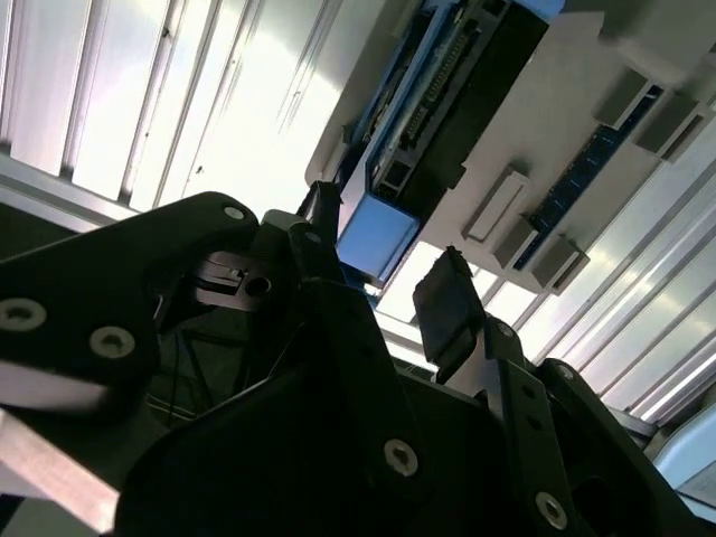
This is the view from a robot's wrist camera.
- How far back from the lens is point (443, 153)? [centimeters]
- ~14.4 centimeters
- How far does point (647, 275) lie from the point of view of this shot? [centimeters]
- ~35.0 centimeters
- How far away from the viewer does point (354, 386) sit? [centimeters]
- ~7.1 centimeters
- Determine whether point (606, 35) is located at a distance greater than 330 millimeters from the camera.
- No
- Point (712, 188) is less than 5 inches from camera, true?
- No
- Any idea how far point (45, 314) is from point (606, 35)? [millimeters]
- ~172 millimeters
